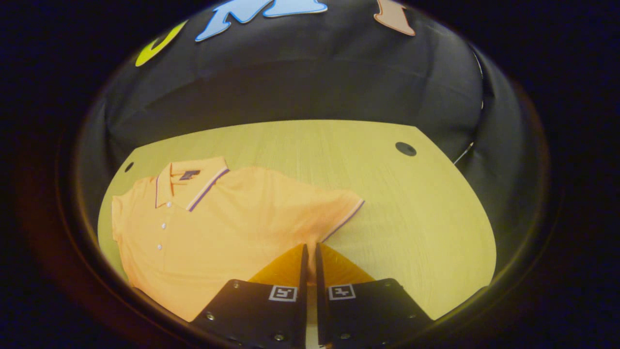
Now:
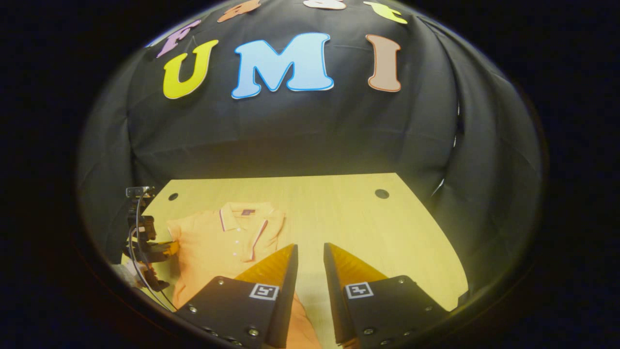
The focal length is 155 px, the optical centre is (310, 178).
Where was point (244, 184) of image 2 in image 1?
[202, 140]
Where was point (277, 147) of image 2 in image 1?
[245, 82]
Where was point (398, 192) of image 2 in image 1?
[426, 149]
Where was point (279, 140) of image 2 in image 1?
[248, 72]
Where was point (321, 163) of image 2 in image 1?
[311, 102]
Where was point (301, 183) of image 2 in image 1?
[279, 131]
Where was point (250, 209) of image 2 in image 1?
[194, 170]
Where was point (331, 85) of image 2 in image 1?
[324, 9]
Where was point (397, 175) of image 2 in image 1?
[419, 130]
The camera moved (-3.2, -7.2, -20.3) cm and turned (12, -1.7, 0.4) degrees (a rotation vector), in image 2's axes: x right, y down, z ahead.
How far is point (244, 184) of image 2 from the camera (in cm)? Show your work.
Match in image 1: (202, 140)
Lens distortion: too large to triangulate
Depth by eye ≈ 56.9 cm
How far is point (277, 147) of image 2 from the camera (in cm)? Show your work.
Match in image 1: (245, 82)
Lens distortion: too large to triangulate
Depth by eye ≈ 54.3 cm
